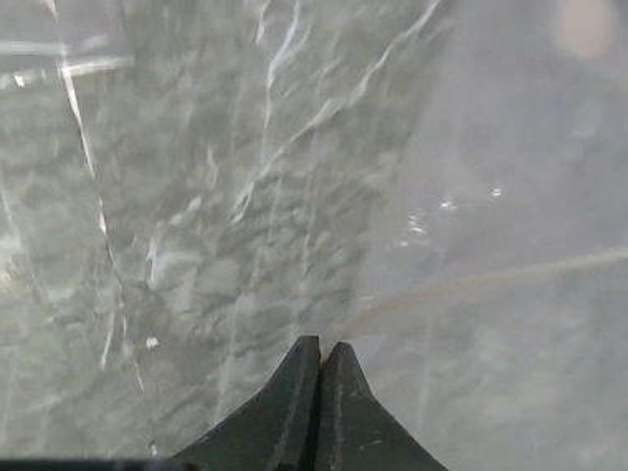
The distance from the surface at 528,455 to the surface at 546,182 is 157 millimetres.
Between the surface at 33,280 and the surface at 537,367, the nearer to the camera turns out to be the surface at 33,280.
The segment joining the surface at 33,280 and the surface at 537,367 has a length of 263 millimetres.
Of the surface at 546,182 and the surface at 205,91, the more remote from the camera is the surface at 546,182.
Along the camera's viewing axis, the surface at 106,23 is 302 millimetres out.
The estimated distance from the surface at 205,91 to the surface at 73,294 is 111 millimetres.
